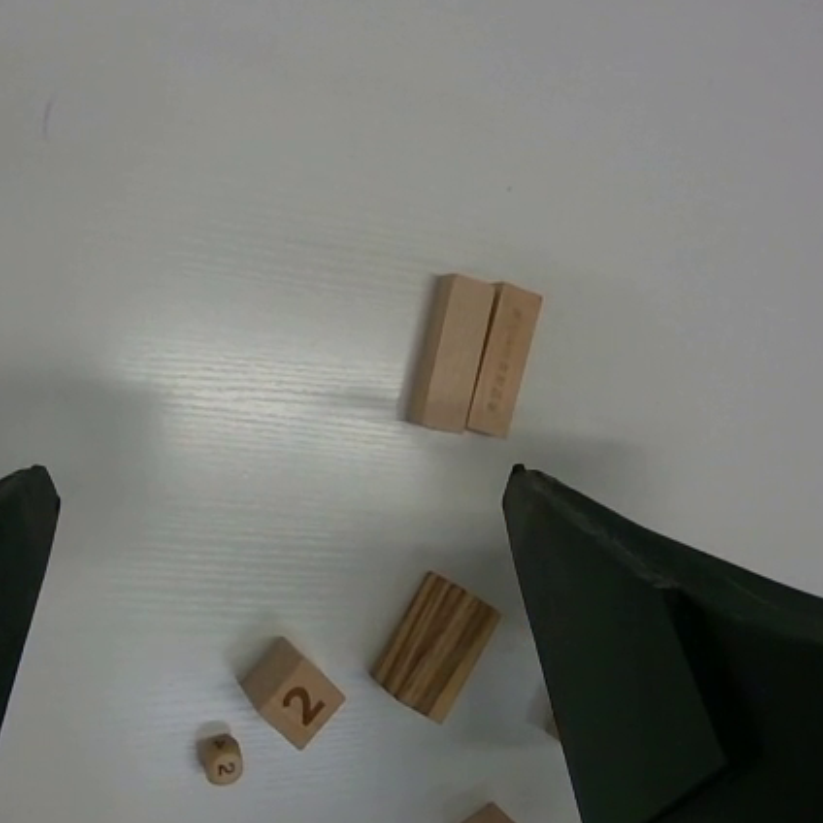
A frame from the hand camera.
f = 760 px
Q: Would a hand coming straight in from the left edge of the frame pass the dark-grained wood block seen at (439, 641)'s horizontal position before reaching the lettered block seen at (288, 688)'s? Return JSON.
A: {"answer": "no"}
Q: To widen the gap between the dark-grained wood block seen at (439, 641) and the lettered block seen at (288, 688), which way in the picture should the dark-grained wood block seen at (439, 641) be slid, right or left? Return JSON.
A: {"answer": "right"}
